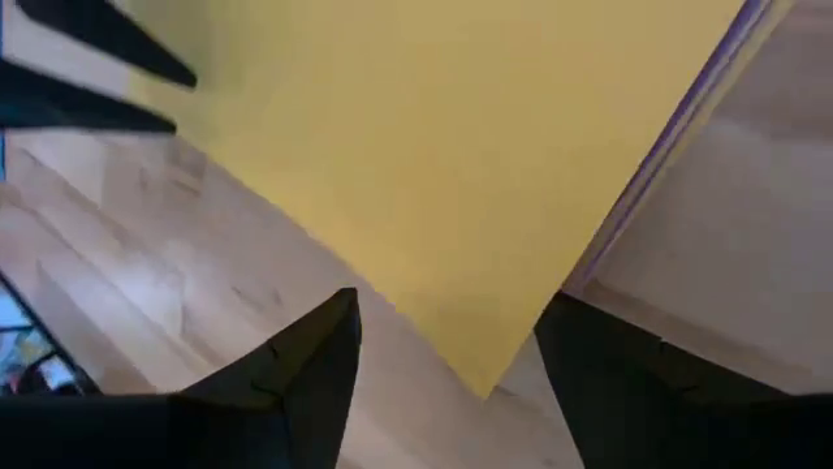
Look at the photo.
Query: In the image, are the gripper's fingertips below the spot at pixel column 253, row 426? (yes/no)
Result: No.
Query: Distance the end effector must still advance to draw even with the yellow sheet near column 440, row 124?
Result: The yellow sheet near column 440, row 124: 4.3 cm.
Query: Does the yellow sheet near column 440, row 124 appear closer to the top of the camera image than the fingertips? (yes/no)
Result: Yes.
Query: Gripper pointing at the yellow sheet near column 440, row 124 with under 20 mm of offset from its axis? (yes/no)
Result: No
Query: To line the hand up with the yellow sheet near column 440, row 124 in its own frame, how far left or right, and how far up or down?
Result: Move 0.3 cm left and 4.2 cm up.
